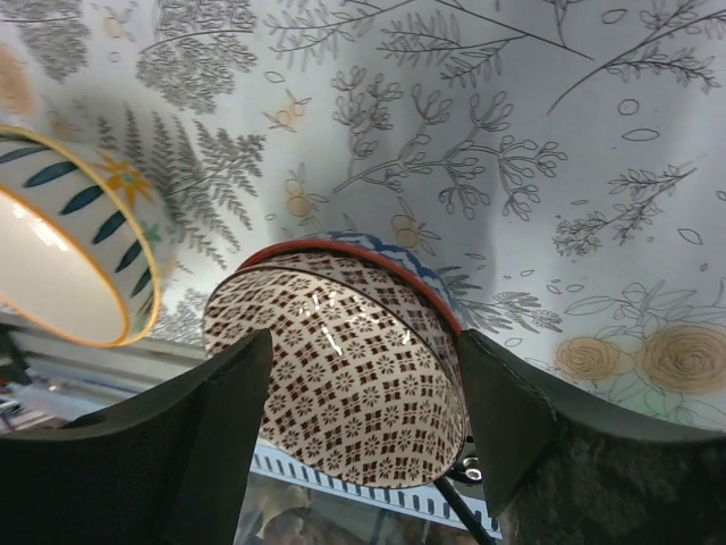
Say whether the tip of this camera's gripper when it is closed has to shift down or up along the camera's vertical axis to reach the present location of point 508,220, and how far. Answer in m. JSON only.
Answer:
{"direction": "up", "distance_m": 0.043}

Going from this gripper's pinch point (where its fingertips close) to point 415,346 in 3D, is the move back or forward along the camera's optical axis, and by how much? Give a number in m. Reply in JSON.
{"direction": "forward", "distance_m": 0.063}

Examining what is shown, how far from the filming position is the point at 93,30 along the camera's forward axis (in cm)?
21.7

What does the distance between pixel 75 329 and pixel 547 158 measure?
25.4 centimetres

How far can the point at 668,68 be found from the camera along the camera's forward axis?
0.487ft

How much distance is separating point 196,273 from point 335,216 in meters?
0.110

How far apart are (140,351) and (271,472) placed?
0.470 ft

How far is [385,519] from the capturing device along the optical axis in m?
0.340

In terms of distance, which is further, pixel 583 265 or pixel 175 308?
pixel 175 308

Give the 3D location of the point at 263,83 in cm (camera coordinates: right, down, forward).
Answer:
(-4.7, -8.8, 20.1)

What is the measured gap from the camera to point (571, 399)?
0.084 metres

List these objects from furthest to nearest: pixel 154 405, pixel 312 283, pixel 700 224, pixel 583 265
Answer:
pixel 312 283 > pixel 583 265 > pixel 700 224 > pixel 154 405

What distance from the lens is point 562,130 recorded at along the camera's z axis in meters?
0.168

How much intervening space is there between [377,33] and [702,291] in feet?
0.551

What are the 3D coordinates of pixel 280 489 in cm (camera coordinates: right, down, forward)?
(-7.3, 17.8, 37.1)

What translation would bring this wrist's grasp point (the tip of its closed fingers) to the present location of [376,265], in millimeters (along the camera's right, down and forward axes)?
(4, -23, 6)

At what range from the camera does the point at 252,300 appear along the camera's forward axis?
0.196 meters

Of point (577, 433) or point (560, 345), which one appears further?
point (560, 345)

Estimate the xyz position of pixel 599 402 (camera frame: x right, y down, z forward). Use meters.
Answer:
(0.044, 0.024, 0.084)

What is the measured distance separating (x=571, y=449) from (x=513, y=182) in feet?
0.460

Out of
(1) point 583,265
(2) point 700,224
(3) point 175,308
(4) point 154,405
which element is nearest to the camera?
(4) point 154,405

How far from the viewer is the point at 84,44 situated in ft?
0.732

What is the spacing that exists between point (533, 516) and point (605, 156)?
0.140 metres

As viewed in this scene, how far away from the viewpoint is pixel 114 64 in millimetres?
223

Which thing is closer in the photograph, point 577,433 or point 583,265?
point 577,433

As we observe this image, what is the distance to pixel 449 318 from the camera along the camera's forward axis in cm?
15.7

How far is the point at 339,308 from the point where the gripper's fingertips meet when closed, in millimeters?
72
